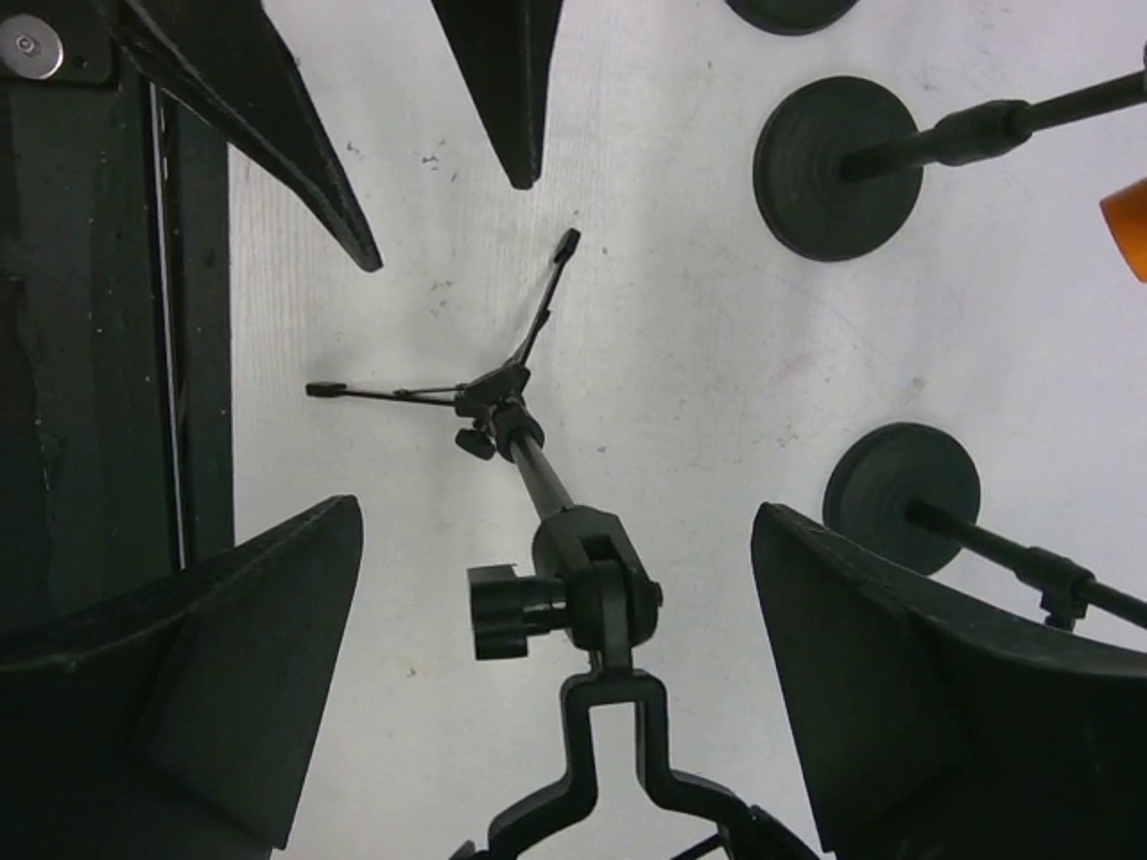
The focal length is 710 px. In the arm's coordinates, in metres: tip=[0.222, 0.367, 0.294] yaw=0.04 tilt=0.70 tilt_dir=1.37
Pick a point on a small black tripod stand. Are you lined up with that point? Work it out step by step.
Small black tripod stand: at (592, 590)
Spot straight below the gripper: (555, 516)
Gap right in the picture ≈ 0.001 m
Gap up in the picture ≈ -0.005 m
Picture right, in the arm's axes = (cos(yaw), sin(yaw)) = (cos(0.04), sin(0.04)) = (0.999, 0.040)
Picture up, in the arm's axes = (-sin(yaw), cos(yaw)) = (-0.040, 0.999)
Move = gap right * picture right + gap up * picture up = 0.001 * (0.999, 0.040) + (-0.005) * (-0.040, 0.999) = (0.001, -0.005) m
Target = tip + move = (0.222, 0.367) + (0.001, -0.005) = (0.223, 0.362) m
Length of the move = sqrt(0.001^2 + (-0.005)^2) = 0.005 m
Lined up (within 0.02 m)? 0.005 < 0.02, so yes
